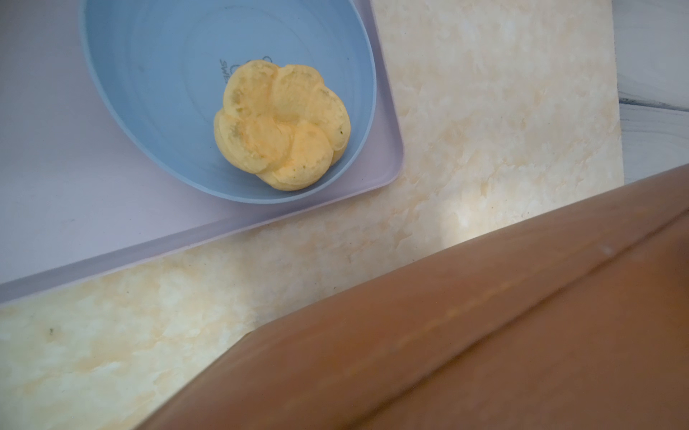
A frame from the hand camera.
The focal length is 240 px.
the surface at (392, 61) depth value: 25.2 cm
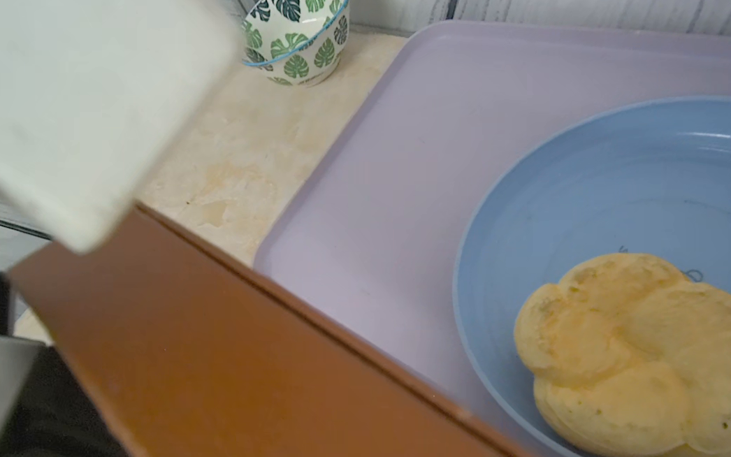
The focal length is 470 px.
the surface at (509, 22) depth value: 39.3 cm
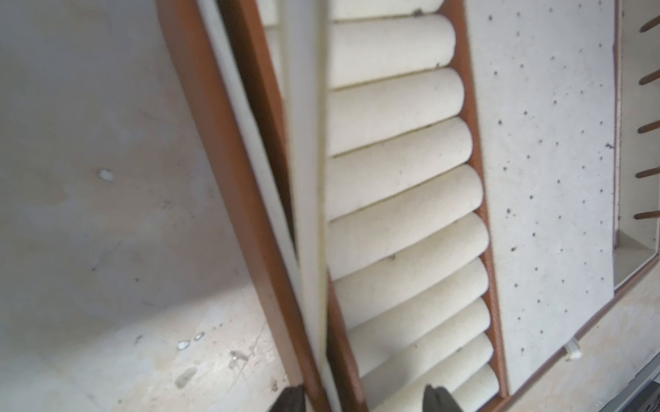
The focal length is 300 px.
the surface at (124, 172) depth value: 10.8 cm
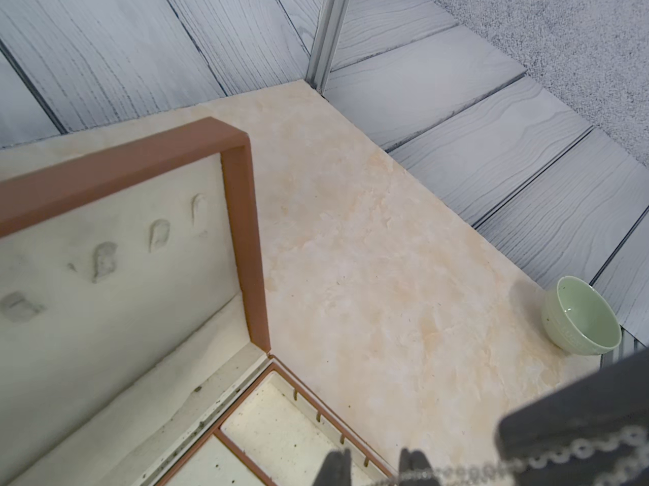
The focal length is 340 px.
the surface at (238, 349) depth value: 27.3 cm
